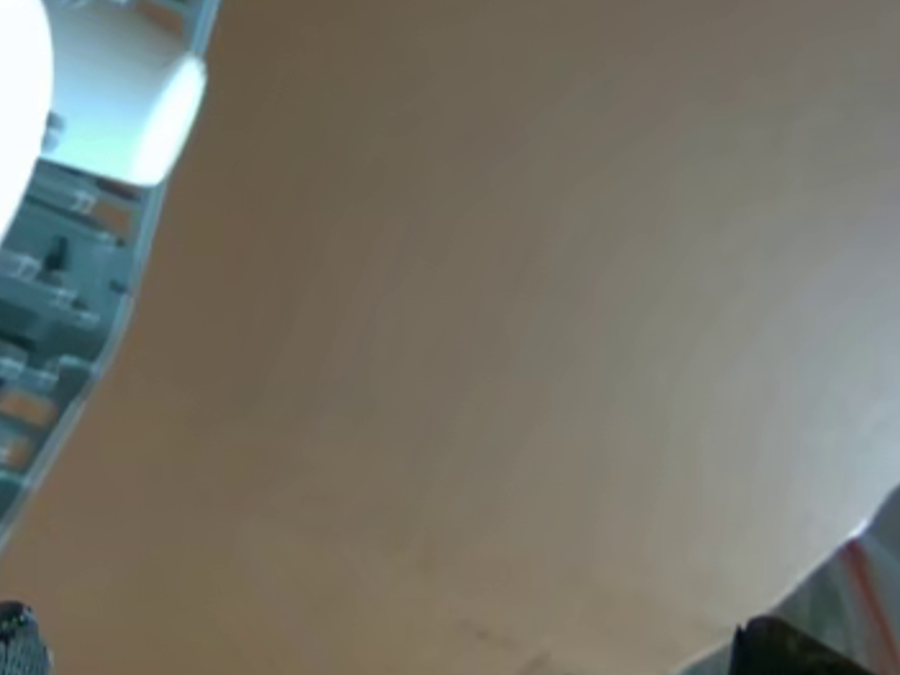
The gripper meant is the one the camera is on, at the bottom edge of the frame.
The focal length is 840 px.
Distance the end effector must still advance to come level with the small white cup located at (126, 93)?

9.5 inches.

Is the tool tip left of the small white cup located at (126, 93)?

No.

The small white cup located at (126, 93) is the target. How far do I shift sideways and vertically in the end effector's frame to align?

3.7 inches to the left, 0.9 inches up.

